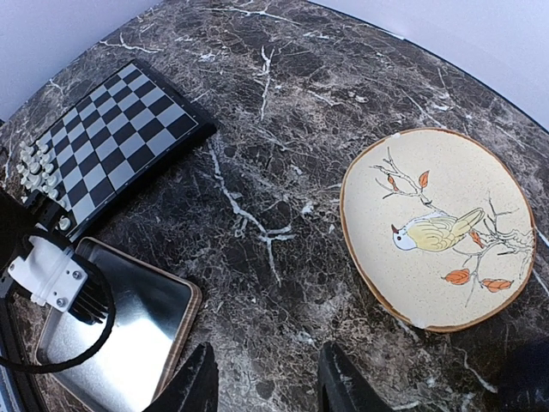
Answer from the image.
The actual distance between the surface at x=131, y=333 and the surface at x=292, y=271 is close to seventeen centimetres.
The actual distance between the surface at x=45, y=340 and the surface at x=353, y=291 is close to thirty-five centimetres.
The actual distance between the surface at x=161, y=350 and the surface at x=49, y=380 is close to seventeen centimetres.
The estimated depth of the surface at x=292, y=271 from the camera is twenty-six centimetres.
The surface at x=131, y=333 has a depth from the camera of twenty-five centimetres.
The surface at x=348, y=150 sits thirty centimetres from the camera.
